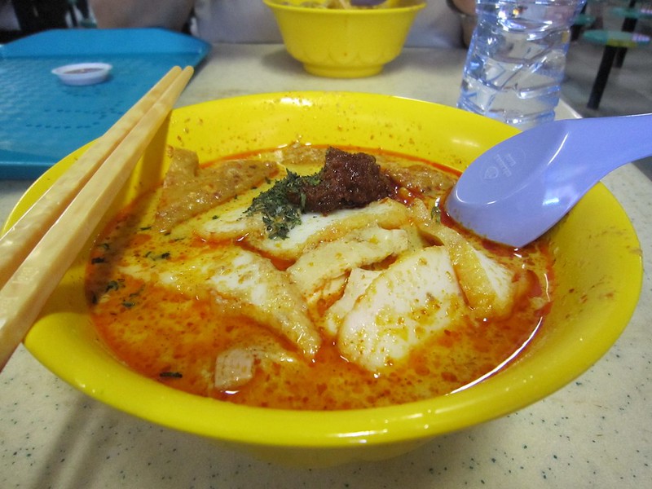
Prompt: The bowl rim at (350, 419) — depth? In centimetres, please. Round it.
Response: That's 18 centimetres.

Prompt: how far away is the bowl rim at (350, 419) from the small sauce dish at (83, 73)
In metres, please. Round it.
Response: That's roughly 0.52 metres.

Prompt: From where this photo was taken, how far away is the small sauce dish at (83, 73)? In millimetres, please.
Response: 570 millimetres or so.

